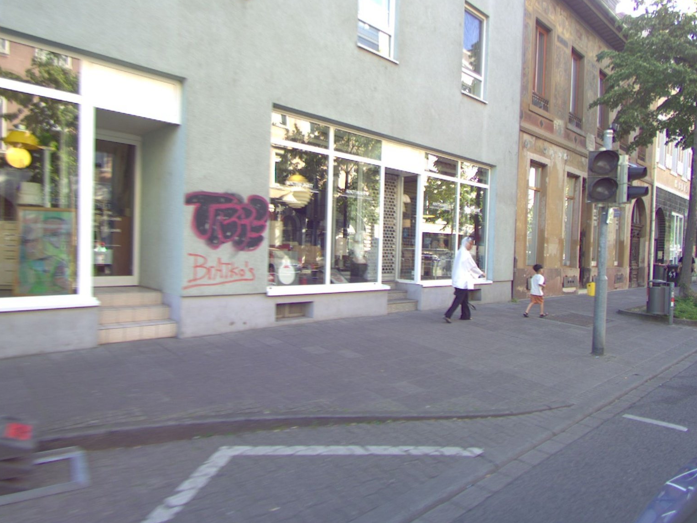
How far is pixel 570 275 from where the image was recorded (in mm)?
14921

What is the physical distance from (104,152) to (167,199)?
329 cm

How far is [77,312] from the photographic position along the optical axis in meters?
4.96

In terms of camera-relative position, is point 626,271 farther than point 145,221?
Yes

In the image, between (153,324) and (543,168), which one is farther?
(543,168)

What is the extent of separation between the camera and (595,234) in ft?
56.8

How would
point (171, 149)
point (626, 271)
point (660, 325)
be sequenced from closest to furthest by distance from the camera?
point (171, 149), point (660, 325), point (626, 271)

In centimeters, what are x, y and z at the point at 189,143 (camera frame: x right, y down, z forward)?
(-209, -148, 577)

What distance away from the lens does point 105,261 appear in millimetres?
7306

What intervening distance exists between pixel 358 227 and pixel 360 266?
2.87 feet

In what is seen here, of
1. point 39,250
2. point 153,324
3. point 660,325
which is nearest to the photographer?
point 39,250

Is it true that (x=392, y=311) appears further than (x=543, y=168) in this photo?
No

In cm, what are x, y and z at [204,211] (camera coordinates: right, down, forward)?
(-194, -64, 594)

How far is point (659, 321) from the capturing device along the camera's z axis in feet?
33.8

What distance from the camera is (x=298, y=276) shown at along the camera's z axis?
28.8ft

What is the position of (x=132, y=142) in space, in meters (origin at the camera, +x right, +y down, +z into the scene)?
(-3.37, -1.78, 6.83)

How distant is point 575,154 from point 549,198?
2.18 m

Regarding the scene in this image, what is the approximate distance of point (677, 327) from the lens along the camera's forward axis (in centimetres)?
951

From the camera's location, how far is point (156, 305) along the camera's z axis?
5.95 meters

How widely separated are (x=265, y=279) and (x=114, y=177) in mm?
3461

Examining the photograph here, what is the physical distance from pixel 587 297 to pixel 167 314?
39.7ft

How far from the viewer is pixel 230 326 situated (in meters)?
6.36

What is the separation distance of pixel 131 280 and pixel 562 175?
12.7m
